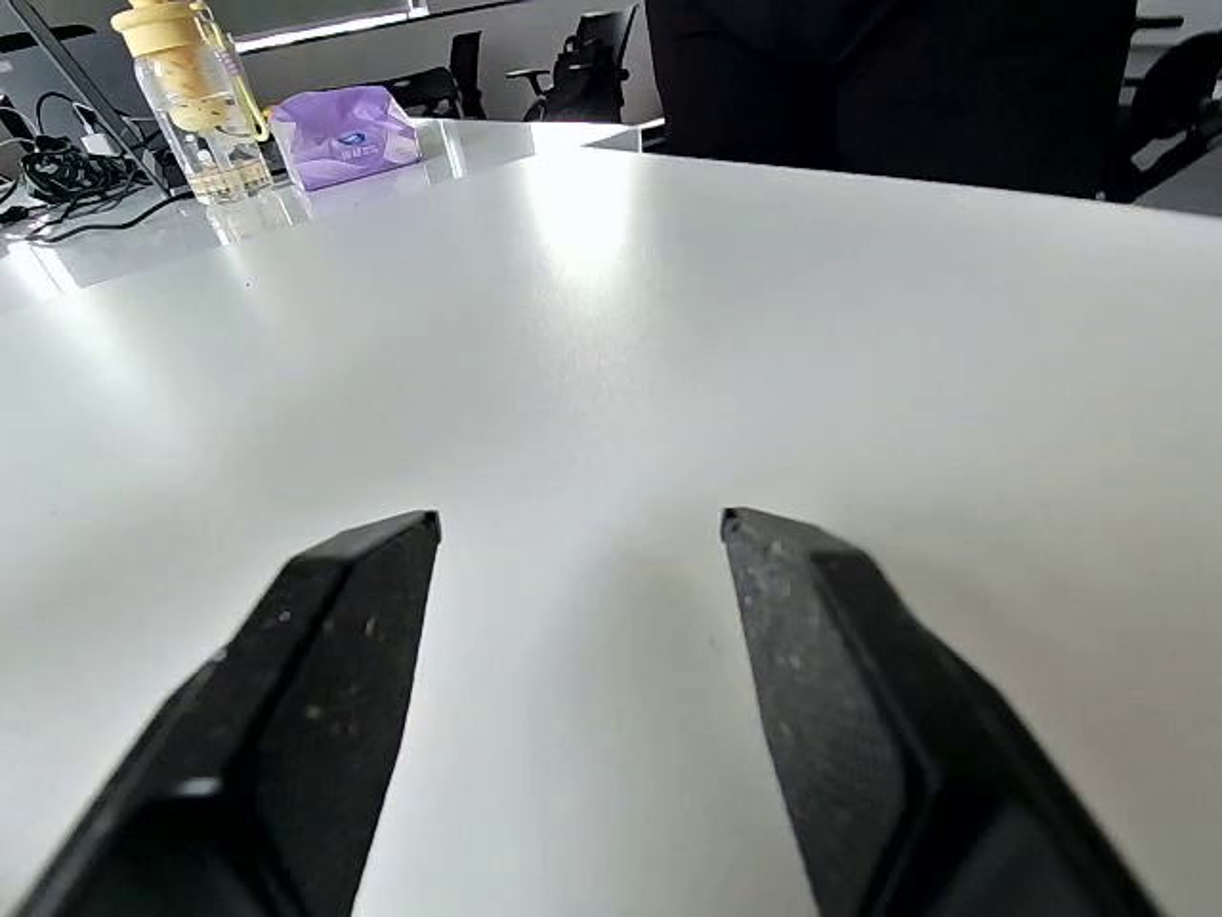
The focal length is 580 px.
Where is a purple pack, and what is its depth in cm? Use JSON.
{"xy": [337, 134], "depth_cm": 52.8}
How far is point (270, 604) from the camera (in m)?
0.066
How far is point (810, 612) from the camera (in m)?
0.068
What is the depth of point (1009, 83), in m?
0.353
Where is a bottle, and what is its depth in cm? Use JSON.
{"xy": [188, 71], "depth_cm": 50.2}
